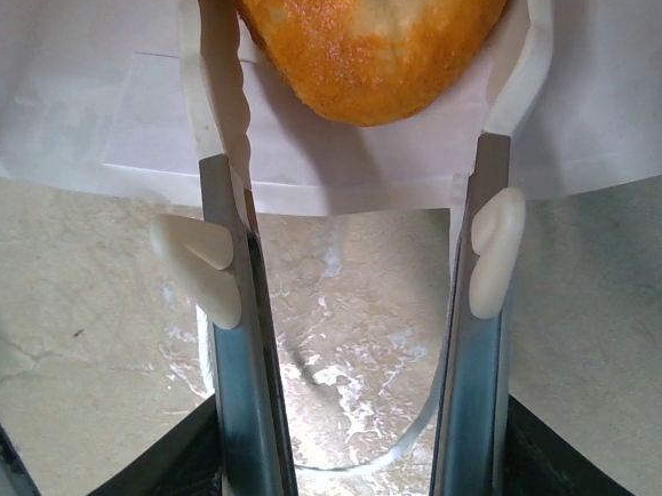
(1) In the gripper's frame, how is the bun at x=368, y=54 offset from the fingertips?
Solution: 0.2 cm to the right; 6.7 cm up; 4.7 cm forward
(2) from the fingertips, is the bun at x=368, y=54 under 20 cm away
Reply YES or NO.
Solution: YES
